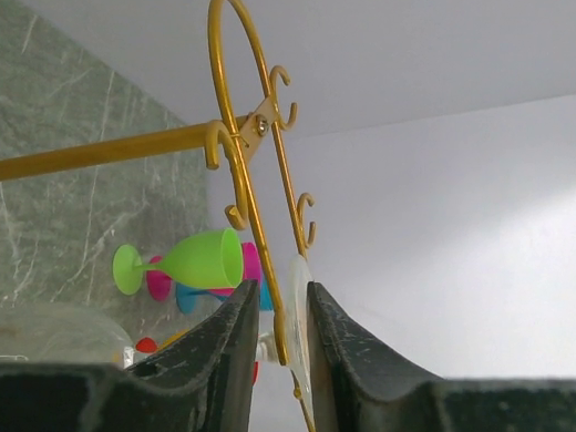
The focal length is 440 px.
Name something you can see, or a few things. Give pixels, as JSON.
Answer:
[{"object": "gold rail", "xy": [248, 175]}]

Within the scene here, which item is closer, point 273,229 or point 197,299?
point 197,299

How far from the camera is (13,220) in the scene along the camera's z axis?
44.9 centimetres

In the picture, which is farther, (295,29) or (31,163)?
(295,29)

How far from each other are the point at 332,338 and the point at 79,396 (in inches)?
2.60

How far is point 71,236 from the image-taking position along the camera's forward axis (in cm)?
52.9

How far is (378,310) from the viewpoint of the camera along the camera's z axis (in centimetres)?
88.5

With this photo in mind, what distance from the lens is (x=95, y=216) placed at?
582 millimetres

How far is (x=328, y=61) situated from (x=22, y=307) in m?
0.531

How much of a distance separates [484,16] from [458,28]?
0.036m

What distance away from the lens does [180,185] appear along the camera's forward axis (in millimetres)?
841

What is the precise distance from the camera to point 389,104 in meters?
0.846

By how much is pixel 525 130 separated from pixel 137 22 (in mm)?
740

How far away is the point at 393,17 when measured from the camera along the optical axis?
1.897 ft

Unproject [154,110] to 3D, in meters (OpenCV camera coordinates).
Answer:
(-0.239, -0.189, 0.781)

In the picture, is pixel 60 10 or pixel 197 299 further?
pixel 197 299

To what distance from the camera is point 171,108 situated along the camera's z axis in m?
0.817

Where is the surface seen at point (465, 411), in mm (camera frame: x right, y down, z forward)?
(14, 15, 33)
